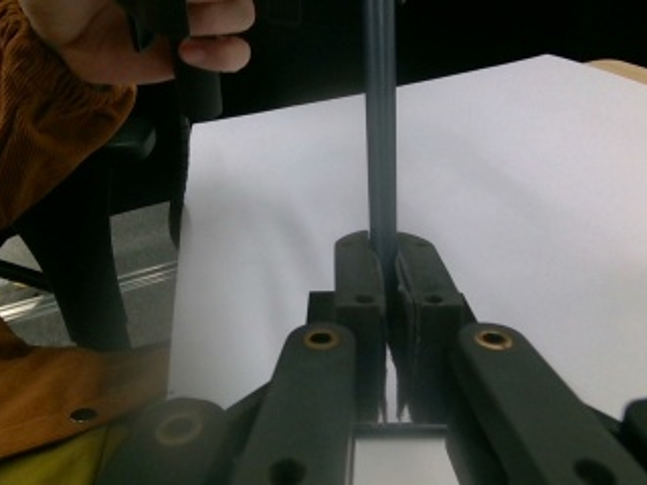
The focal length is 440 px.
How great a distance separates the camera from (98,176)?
1.408ft

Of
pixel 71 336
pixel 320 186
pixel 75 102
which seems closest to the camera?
pixel 75 102

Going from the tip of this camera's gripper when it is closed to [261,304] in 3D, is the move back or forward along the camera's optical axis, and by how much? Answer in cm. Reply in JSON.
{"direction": "forward", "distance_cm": 16.2}

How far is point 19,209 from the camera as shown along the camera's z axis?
1.110 feet

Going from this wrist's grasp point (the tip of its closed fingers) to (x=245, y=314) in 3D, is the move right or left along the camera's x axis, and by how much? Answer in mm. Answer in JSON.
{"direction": "left", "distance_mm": 60}

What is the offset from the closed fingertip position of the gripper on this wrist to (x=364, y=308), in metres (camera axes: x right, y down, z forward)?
(-0.006, 0.006, -0.032)

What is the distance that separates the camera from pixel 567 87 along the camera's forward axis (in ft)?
1.587

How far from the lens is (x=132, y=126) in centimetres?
40.7

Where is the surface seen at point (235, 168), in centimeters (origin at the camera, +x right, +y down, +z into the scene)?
(-8.6, -7.3, 43.5)

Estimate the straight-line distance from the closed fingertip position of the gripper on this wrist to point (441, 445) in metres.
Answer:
0.116

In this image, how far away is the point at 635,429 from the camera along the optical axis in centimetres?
5.4

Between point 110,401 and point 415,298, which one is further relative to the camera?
point 110,401

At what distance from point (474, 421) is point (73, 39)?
0.959 feet

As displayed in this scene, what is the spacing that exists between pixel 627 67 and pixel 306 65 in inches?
20.08

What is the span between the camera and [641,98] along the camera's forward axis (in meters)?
0.434

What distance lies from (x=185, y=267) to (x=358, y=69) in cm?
64.5

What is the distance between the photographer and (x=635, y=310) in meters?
0.227

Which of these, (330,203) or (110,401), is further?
(330,203)

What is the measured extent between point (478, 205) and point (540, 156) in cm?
9.4

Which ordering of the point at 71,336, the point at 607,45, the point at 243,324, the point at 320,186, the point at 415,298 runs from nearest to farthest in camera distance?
the point at 415,298
the point at 243,324
the point at 320,186
the point at 71,336
the point at 607,45

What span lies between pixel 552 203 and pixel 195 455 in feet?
1.063

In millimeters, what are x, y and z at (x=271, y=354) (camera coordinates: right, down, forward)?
(-28, 61, 240)

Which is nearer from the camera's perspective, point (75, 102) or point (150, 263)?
point (75, 102)

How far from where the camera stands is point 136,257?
146.1 centimetres

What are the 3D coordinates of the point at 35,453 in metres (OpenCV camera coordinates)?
(-0.159, 0.117, 0.248)

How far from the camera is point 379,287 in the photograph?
8.5 centimetres

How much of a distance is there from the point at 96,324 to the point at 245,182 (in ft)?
0.846
